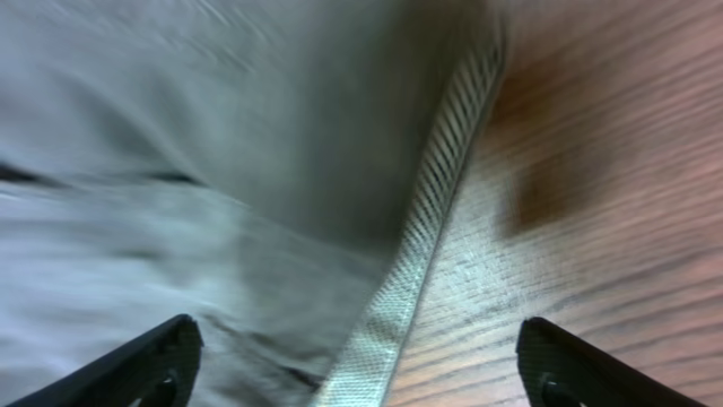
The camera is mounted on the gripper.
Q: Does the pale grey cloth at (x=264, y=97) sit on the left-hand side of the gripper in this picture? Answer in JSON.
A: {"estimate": true}
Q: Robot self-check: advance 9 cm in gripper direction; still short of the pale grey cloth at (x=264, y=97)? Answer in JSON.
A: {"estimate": false}
